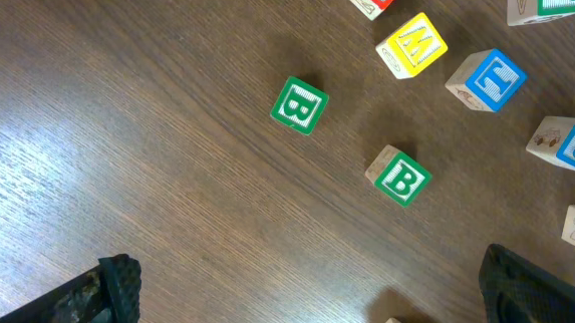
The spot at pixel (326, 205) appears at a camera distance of 10.3 inches.
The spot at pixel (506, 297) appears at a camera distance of 3.1 inches.
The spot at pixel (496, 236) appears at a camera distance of 10.3 inches.
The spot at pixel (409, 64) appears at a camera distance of 8.2 inches.
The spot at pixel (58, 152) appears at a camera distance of 10.2 inches.
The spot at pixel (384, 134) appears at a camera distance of 9.8 inches.
